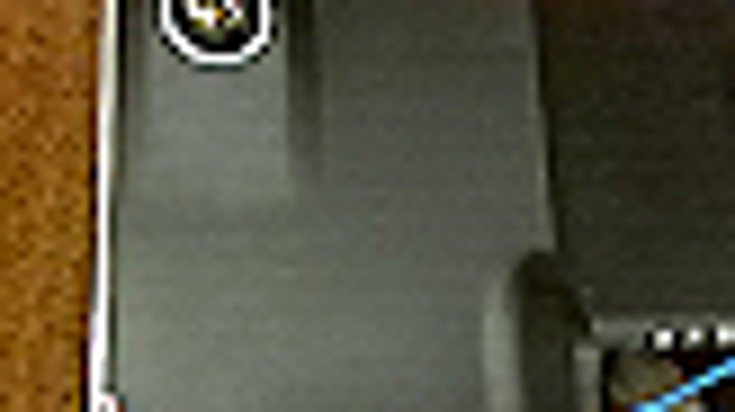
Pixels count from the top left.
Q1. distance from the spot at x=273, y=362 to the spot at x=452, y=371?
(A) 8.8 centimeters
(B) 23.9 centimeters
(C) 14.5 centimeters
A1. A

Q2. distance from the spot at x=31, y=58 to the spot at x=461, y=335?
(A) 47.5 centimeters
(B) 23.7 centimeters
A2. A

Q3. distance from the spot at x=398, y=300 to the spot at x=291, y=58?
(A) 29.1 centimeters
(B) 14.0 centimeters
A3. B

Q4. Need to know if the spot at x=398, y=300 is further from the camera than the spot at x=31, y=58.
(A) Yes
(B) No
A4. B

